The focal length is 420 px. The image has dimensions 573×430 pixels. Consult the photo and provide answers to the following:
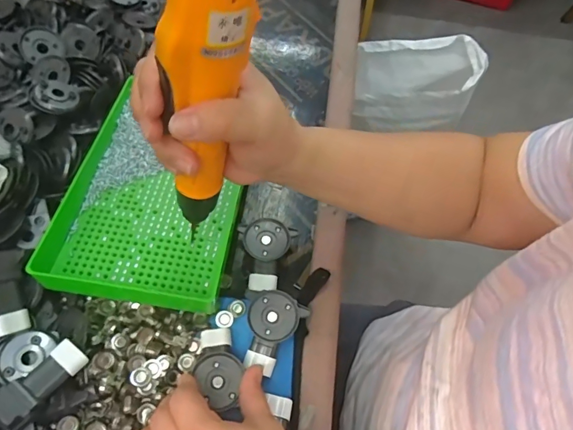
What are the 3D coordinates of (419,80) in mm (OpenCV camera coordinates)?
(241, -244, 768)

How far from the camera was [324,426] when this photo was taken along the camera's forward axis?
0.332 m

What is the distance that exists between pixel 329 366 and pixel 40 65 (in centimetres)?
41.4

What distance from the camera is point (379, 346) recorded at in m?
0.489

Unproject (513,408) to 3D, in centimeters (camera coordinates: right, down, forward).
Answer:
(13.4, 11.4, 24.9)

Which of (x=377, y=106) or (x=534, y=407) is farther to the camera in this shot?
(x=377, y=106)

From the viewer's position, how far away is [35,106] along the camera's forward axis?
396mm

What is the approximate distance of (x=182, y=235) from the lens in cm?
37.9

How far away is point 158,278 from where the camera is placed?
355 mm

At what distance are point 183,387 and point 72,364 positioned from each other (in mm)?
89

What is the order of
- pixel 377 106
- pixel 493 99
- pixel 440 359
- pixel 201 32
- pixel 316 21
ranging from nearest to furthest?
pixel 201 32
pixel 440 359
pixel 316 21
pixel 377 106
pixel 493 99

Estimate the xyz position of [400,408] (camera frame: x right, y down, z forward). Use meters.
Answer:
(0.094, 0.160, 0.349)

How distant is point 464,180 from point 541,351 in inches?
5.18

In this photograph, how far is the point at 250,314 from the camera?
1.151 ft

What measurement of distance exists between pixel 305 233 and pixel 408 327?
186mm

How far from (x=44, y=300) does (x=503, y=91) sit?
1.814m

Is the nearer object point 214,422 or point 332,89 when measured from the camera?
point 214,422

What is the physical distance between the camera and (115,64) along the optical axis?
1.470 feet

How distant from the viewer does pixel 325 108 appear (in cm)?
50.0

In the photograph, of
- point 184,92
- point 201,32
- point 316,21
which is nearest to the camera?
point 201,32

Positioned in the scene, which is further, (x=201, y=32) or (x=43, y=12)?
(x=43, y=12)

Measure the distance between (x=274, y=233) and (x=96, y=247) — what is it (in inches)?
6.20

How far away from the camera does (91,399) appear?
0.318 m
